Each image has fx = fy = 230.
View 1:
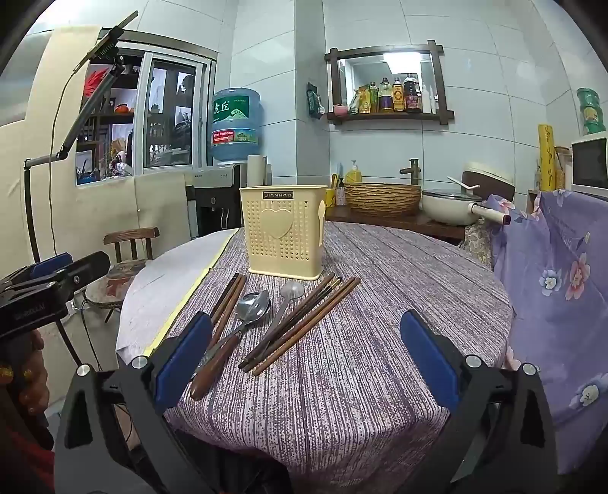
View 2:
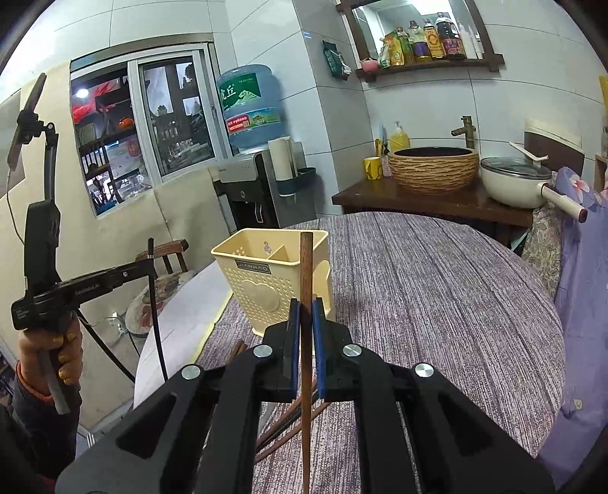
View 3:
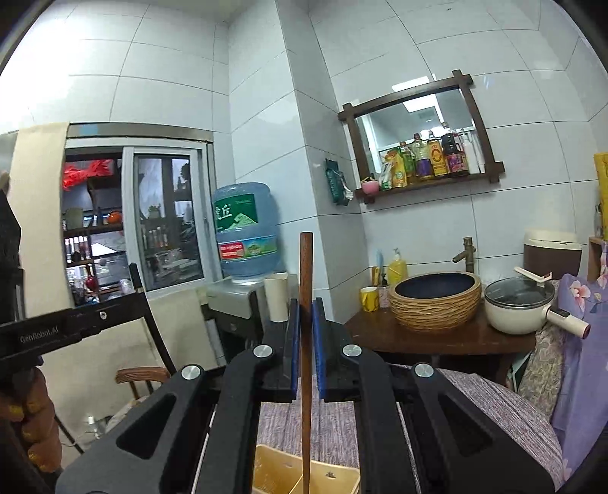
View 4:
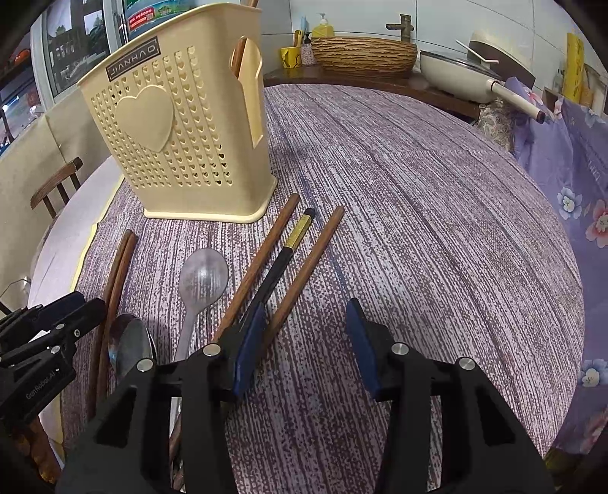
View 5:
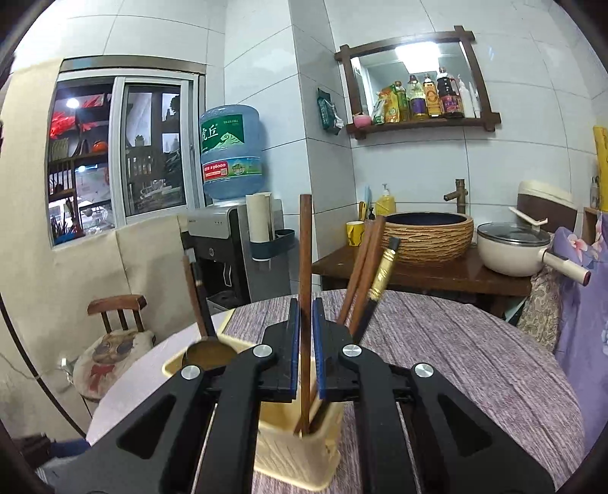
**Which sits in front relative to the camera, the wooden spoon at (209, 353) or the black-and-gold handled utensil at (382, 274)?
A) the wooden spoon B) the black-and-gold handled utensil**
B)

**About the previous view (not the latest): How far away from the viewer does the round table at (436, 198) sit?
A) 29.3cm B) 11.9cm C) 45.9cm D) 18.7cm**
D)

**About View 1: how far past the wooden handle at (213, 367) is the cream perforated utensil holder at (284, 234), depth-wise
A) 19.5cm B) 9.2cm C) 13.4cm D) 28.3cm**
A)

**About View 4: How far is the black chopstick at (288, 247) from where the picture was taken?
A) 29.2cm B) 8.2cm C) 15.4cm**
C)

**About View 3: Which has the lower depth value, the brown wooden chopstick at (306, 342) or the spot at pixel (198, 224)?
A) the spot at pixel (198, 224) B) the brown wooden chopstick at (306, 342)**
B)

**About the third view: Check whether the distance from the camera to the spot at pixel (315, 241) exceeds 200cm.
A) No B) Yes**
A)

